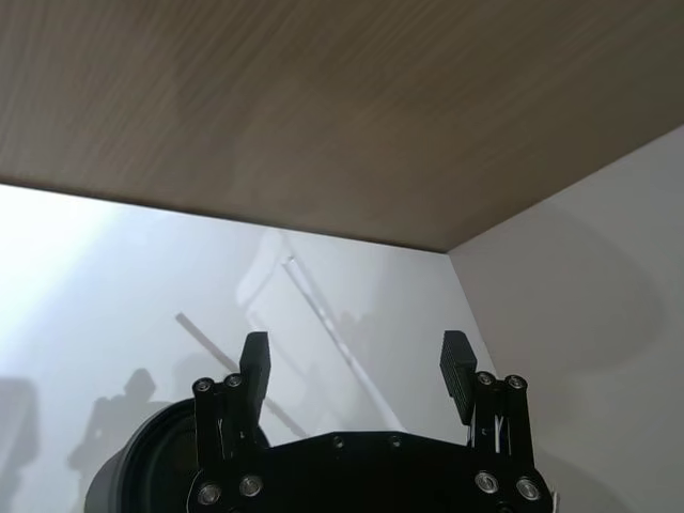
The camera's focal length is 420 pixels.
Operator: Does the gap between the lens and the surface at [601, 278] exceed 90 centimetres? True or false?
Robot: false
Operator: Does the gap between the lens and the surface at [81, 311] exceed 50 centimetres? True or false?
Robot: false
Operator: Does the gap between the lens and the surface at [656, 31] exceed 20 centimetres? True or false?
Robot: true
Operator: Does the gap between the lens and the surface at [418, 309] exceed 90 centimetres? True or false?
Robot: false
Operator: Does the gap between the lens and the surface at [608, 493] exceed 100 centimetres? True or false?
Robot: false
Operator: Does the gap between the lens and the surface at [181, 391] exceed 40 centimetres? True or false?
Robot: false
